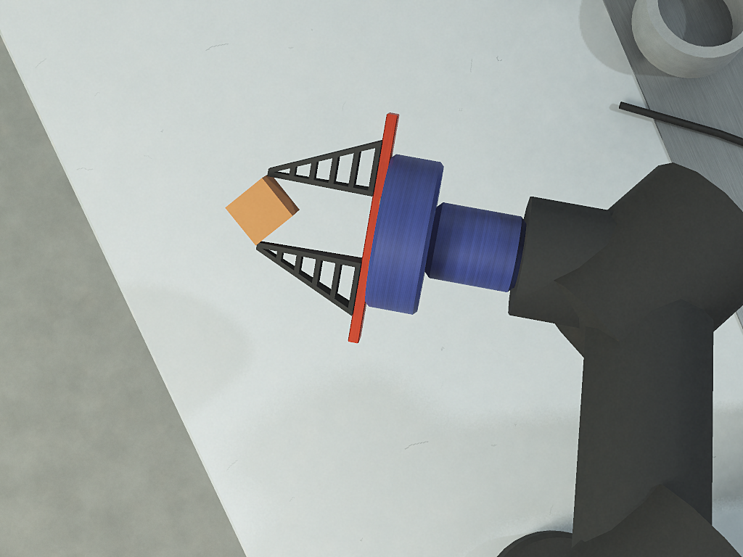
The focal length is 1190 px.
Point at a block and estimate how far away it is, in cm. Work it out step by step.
Location: (262, 209)
Opposite edges: (240, 226), (284, 191)
Size in pixels = sqrt((284 - 240)^2 + (226 - 191)^2) = 56 px
True size: about 3.1 cm
Depth = focal length * true size / size in pixels = 1190 * 3.1 / 56 = 65.9 cm
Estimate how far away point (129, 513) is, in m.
1.592
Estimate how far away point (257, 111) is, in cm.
97.2
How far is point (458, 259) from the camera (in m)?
0.618
